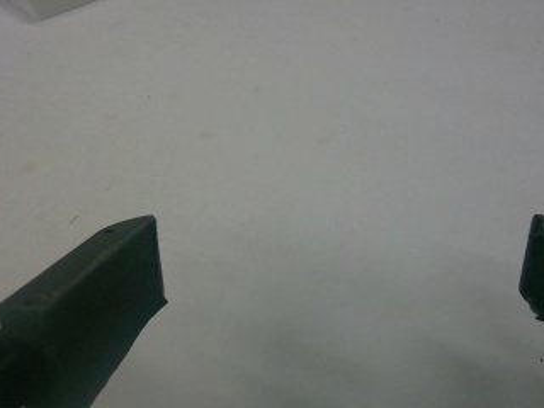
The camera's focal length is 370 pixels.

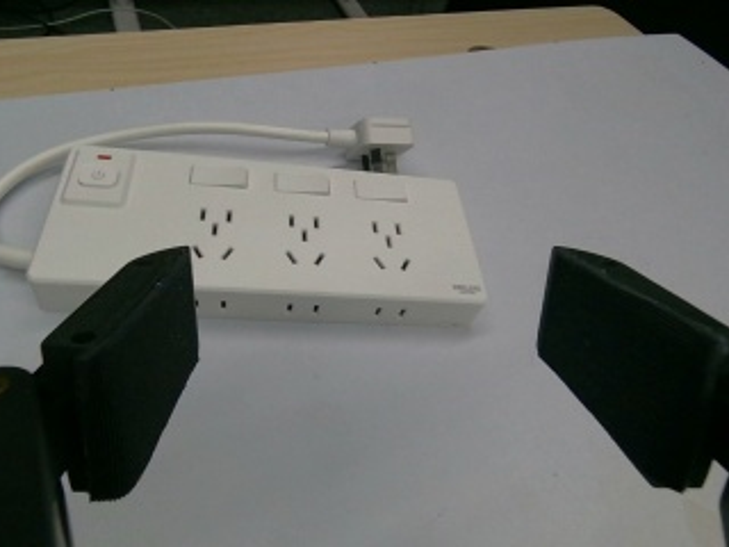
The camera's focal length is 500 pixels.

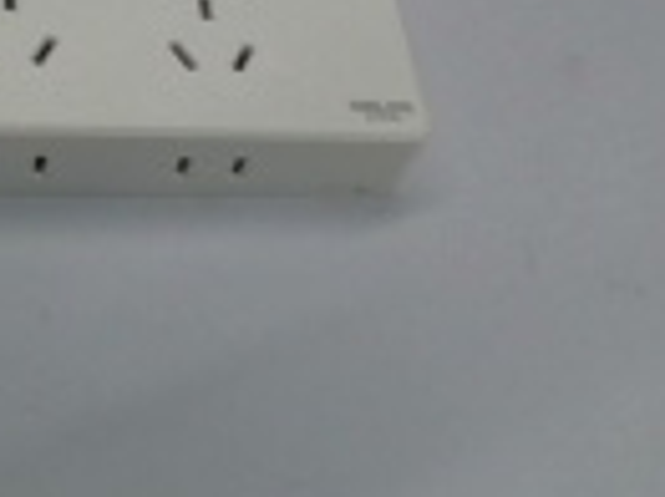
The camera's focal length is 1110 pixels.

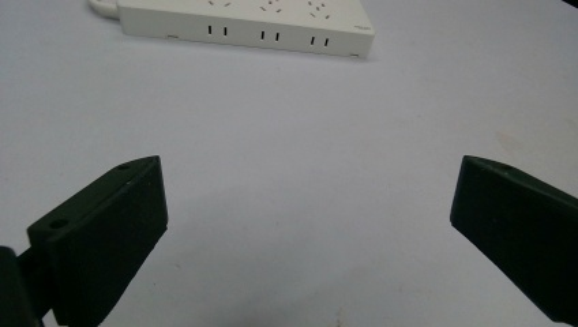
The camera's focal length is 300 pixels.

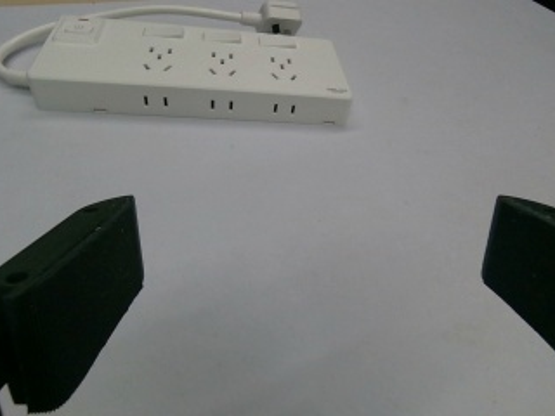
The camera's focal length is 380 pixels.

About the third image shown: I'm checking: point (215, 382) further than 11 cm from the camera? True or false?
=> True
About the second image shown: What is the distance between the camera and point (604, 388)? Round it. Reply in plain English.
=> The z-distance from the camera to point (604, 388) is 9 cm.
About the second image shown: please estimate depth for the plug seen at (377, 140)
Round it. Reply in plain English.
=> In camera coordinates, the plug seen at (377, 140) has a depth of 29 cm.
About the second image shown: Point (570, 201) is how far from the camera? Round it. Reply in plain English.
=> Measured from the camera, point (570, 201) is 35 cm away.
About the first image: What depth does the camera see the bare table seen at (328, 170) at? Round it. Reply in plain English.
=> The range from the camera to the bare table seen at (328, 170) is 16 cm.
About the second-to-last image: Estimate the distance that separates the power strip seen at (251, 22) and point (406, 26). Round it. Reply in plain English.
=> A straight line from the power strip seen at (251, 22) to point (406, 26) would be 18 cm long.
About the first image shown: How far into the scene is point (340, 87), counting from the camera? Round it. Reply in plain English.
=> Measured from the camera, point (340, 87) is 21 cm away.
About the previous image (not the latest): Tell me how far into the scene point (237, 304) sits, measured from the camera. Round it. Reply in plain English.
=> The distance from the camera to point (237, 304) is 13 cm.
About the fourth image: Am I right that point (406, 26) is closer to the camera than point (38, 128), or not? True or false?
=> False
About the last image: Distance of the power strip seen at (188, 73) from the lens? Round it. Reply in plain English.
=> The depth of the power strip seen at (188, 73) is 26 cm.
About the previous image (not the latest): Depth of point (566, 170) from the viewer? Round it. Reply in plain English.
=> Along the camera's viewing axis, point (566, 170) is 22 cm out.
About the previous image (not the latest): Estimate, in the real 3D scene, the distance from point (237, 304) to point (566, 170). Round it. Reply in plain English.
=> The vector from point (237, 304) to point (566, 170) has a length of 25 cm.
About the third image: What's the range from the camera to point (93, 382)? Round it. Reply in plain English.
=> The distance from the camera to point (93, 382) is 22 cm.
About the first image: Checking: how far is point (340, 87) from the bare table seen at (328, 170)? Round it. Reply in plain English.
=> distance from point (340, 87) to the bare table seen at (328, 170) is roughly 7 cm
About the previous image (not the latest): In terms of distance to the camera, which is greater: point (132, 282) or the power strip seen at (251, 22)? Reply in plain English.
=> Between the power strip seen at (251, 22) and point (132, 282), the one that lies farther from the camera is the power strip seen at (251, 22).
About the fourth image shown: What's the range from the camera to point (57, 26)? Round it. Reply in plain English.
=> In camera coordinates, point (57, 26) has a depth of 24 cm.
